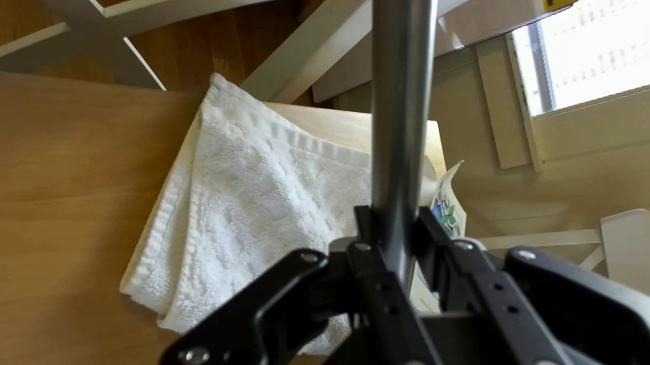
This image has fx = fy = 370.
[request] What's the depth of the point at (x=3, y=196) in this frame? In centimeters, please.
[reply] 16.4 cm, roughly.
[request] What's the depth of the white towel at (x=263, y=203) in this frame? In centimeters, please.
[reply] 23.1 cm, roughly.
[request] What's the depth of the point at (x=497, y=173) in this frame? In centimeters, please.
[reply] 108.1 cm, roughly.
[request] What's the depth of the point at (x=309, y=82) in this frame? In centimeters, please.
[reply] 37.0 cm, roughly.
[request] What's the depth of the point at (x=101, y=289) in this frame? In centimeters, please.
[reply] 18.5 cm, roughly.
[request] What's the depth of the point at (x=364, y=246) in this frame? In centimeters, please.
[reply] 12.6 cm, roughly.
